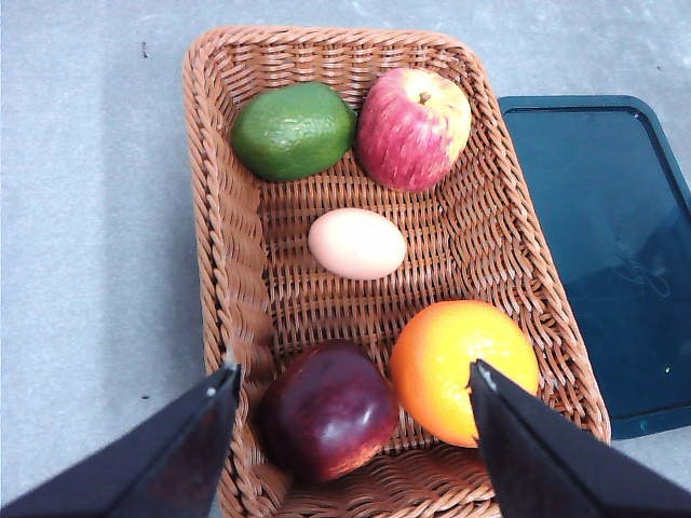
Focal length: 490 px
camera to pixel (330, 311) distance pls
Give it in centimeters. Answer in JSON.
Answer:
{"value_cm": 30.6}
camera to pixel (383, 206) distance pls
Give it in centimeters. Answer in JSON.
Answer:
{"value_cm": 34.4}
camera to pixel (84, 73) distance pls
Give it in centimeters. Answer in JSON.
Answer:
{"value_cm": 35.0}
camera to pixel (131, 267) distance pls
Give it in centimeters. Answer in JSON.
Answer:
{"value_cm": 30.3}
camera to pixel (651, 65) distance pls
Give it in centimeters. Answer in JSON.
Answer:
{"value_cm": 47.5}
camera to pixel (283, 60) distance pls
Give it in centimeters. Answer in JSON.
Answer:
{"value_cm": 32.6}
